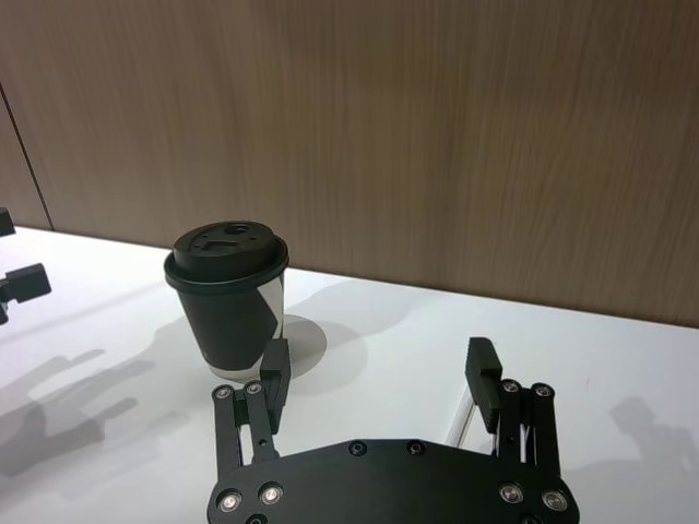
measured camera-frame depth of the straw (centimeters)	29.8
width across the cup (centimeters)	7.3
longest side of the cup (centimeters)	11.9
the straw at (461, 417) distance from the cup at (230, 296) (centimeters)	17.8
